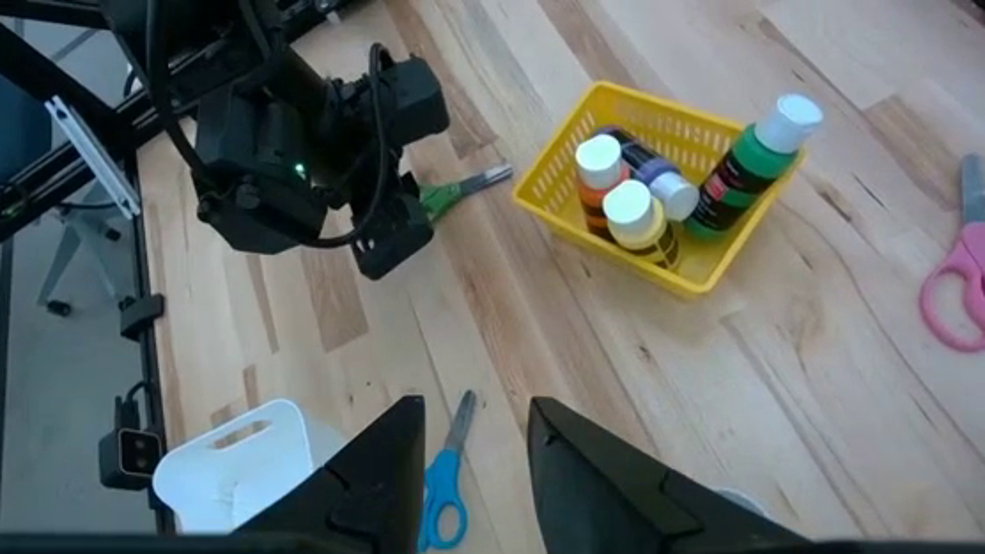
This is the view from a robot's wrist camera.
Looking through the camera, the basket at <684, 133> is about 16 inches away.
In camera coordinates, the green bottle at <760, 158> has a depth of 13 inches.
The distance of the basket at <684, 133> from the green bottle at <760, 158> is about 3 inches.
